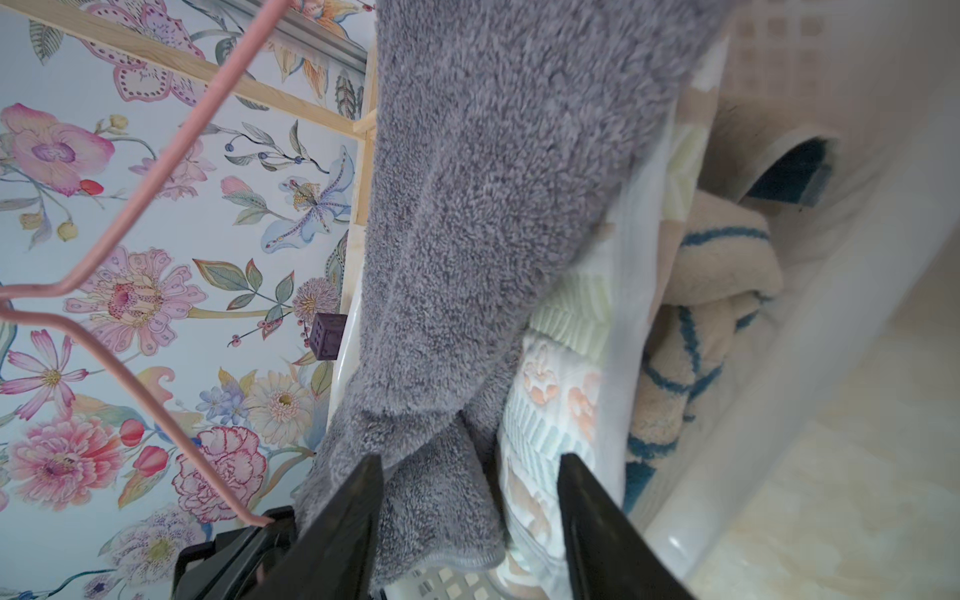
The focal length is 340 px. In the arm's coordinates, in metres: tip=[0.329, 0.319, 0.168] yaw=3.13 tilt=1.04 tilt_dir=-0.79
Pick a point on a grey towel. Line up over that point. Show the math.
Grey towel: pixel (528, 94)
Spot straight below the gripper: (580, 447)
Gap right in the image ≈ 0.026 m (measured parallel to the ground, though from here the point appears left of the landing spot)
Gap up in the image ≈ 0.097 m
Image right, in the arm's axes = (cos(yaw), sin(yaw)) = (cos(3.13), sin(3.13)) = (-1.000, 0.012)
Image up, in the arm's axes = (-sin(yaw), cos(yaw)) = (-0.012, -1.000)
Move = gap right × image right + gap up × image up = 0.026 × (-1.000, 0.012) + 0.097 × (-0.012, -1.000) = (-0.027, -0.097) m
Target = tip + move = (0.329, 0.319) + (-0.027, -0.097) = (0.302, 0.222) m
Distance to move = √((-0.027)² + (-0.097)²) = 0.101 m
Lined up already (within 0.02 m)? 0.101 ≥ 0.02, so no
